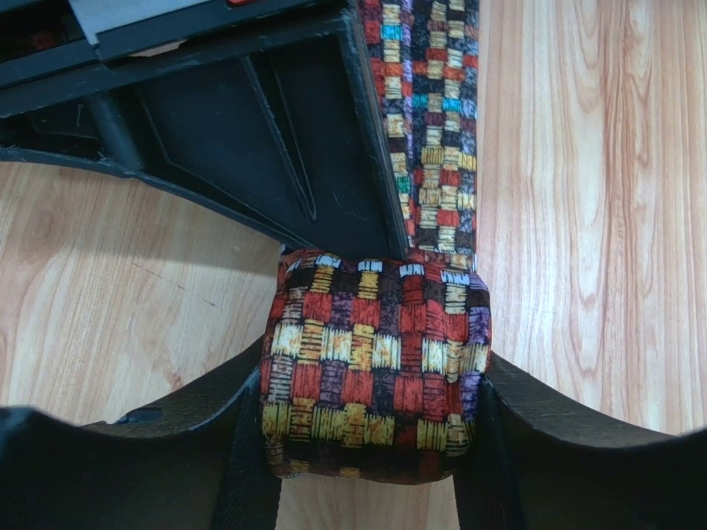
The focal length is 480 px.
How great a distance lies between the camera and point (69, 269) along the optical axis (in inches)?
6.34

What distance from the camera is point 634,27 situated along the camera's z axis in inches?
7.64

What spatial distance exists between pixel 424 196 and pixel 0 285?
0.142 meters

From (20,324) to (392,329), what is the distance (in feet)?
0.410

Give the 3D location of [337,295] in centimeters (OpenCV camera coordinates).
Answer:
(-0.4, 0.7, 11.5)

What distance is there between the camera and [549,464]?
0.185 ft

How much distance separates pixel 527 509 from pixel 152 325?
12.9 cm

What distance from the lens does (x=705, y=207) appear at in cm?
17.4

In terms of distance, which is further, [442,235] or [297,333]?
[442,235]

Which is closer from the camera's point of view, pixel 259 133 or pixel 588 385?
pixel 259 133

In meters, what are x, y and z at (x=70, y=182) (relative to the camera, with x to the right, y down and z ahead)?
(-0.098, -0.029, 0.169)

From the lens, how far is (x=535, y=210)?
6.76 inches

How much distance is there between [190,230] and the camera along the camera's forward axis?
0.166 m

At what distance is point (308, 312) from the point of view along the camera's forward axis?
112 millimetres

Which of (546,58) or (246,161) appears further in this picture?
(546,58)

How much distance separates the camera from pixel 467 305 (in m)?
0.113

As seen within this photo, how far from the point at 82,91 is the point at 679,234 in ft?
0.632

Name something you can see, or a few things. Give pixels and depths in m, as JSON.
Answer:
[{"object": "coil", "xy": [376, 364], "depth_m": 0.105}, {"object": "flat strip", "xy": [437, 132], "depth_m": 0.165}]
